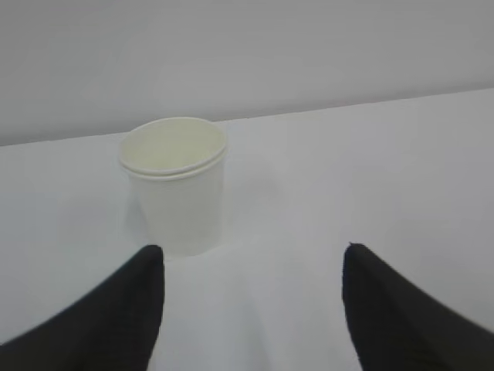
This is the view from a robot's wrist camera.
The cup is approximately 6 cm in width.
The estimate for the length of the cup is 10 cm.
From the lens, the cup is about 23 cm away.
